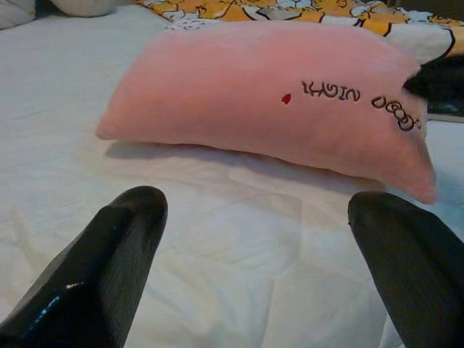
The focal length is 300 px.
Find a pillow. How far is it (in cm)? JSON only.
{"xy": [268, 101], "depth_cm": 29.3}
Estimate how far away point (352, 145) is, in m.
0.294
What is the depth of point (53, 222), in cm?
28.3
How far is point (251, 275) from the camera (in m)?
0.256
